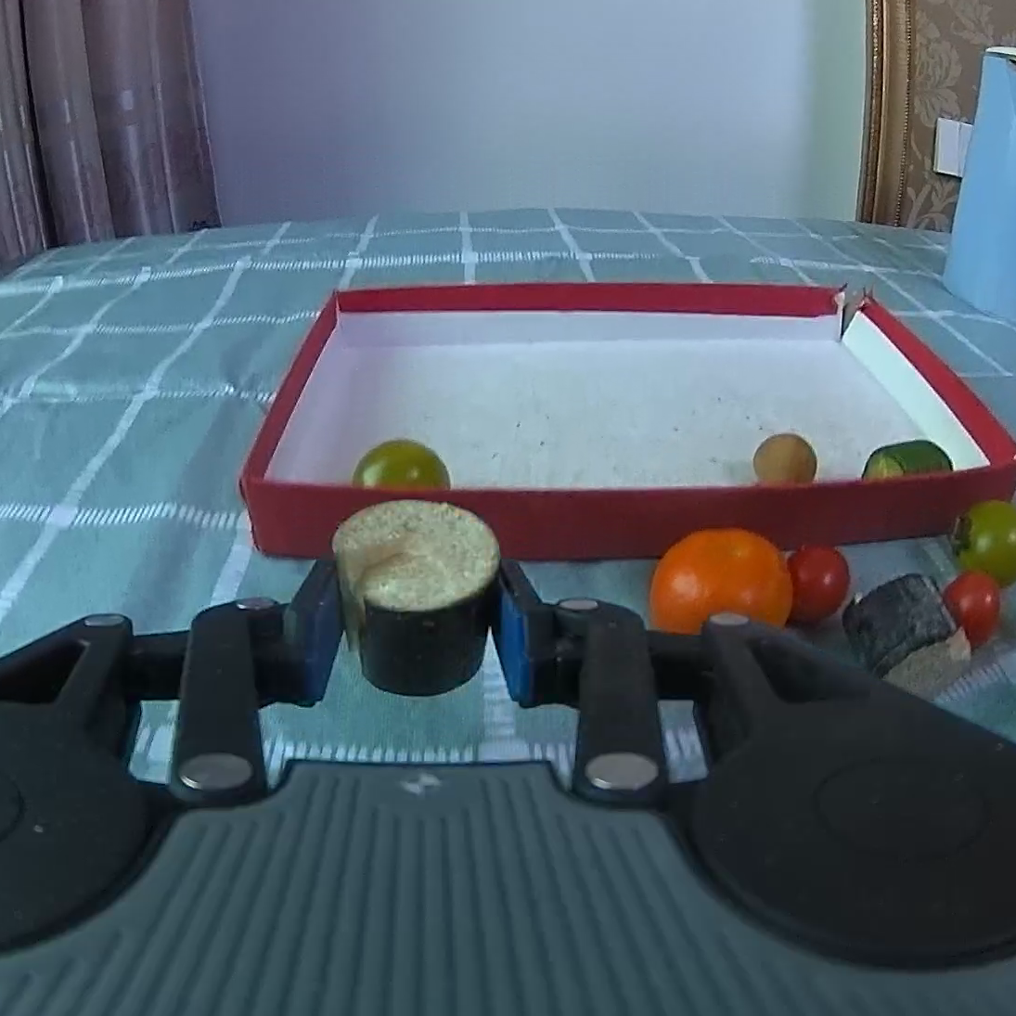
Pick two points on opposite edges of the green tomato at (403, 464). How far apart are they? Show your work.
Real size ≈ 3.0 cm
Edge pixels: (358, 462), (445, 466)
Size in pixels = √((445 - 358)² + (466 - 462)²) = 87 px
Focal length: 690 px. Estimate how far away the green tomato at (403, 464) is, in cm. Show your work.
Depth = focal length × real size / size in pixels = 690 × 3.0 / 87 = 23.8 cm
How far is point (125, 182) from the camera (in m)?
1.137
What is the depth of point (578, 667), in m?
0.095
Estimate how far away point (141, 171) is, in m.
1.143
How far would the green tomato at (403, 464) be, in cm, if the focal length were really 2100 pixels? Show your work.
Depth = focal length × real size / size in pixels = 2100 × 3.0 / 87 = 72.4 cm
